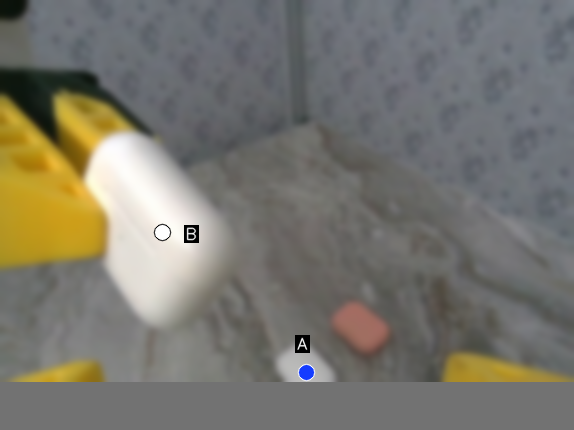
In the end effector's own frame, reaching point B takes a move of 2.7 cm to the left, 3.3 cm up and 1.3 cm forward.
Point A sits 37.3 cm from the camera.
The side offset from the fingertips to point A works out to 3.4 cm to the right.
